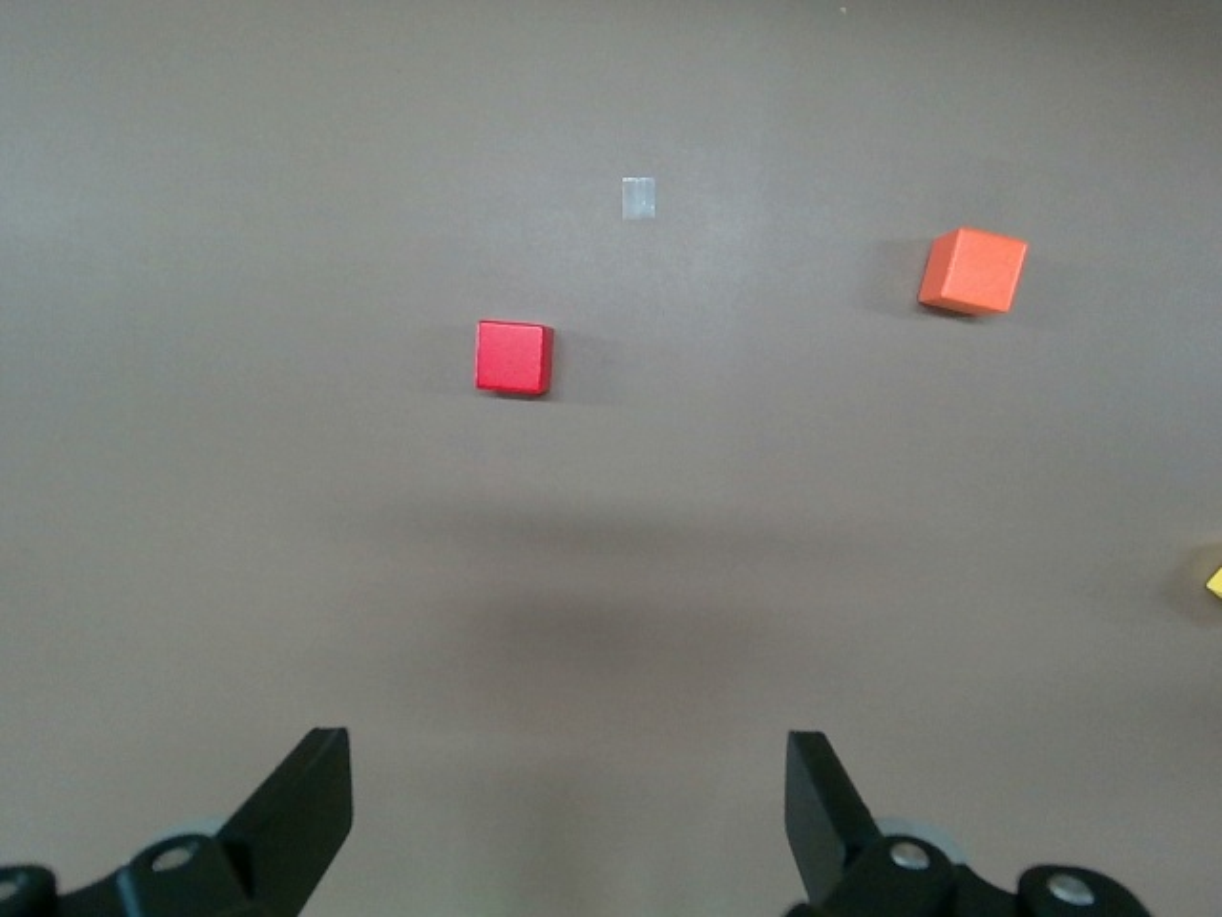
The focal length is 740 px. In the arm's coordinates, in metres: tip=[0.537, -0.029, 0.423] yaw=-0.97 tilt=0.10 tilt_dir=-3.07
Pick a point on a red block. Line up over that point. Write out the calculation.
Red block: pixel (510, 348)
Spot straight below the gripper: (632, 448)
Error right in the picture ≈ -0.084 m
Error up in the picture ≈ 0.082 m
Picture right, in the arm's axes = (cos(yaw), sin(yaw)) = (cos(-0.97), sin(-0.97)) = (0.565, -0.825)
Picture up, in the arm's axes = (-sin(yaw), cos(yaw)) = (0.825, 0.565)
Move = error right · picture right + error up · picture up = -0.084 · (0.565, -0.825) + 0.082 · (0.825, 0.565) = (0.020, 0.116) m
Target = tip + move = (0.537, -0.029) + (0.020, 0.116) = (0.557, 0.087) m
Distance to move = √(0.020² + 0.116²) = 0.118 m
Lined up before moving (within 0.02 m)? 0.118 ≥ 0.02, so no
